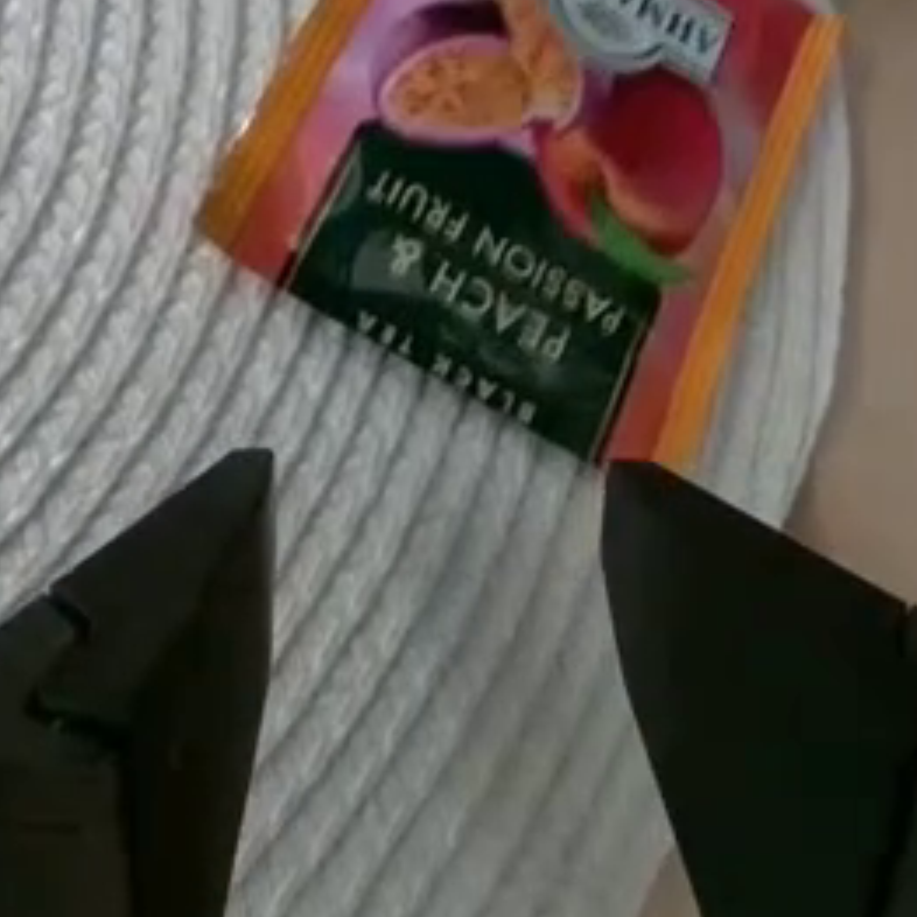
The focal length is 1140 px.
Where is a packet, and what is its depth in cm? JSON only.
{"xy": [505, 173], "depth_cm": 14.3}
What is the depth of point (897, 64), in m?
0.175
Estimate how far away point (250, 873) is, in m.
0.120
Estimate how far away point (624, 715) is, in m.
0.137
